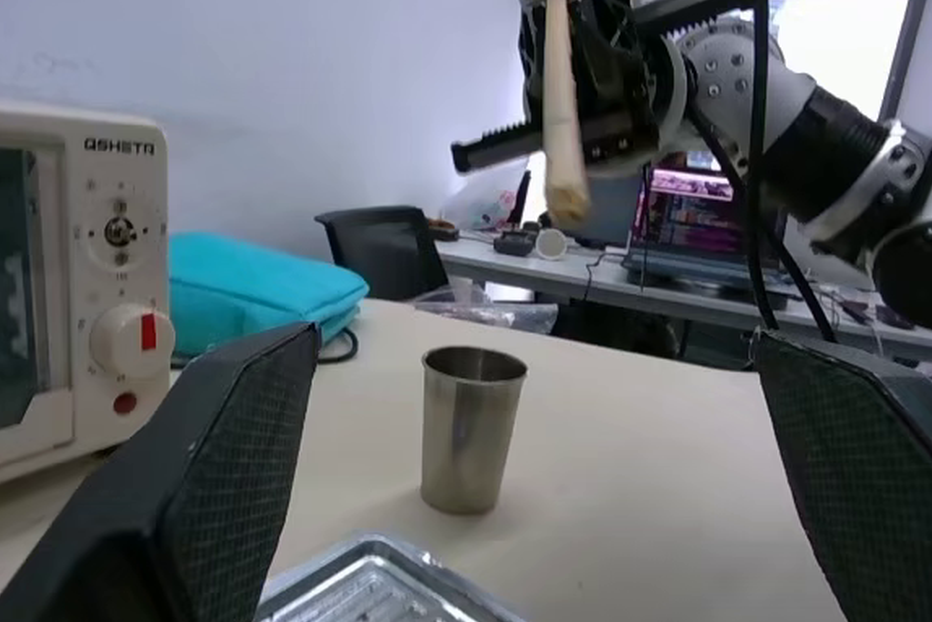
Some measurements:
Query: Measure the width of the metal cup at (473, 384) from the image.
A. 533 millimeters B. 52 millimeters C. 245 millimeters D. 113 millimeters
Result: B. 52 millimeters
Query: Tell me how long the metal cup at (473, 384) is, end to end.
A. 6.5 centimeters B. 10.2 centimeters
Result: B. 10.2 centimeters
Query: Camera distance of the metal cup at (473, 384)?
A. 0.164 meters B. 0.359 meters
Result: B. 0.359 meters
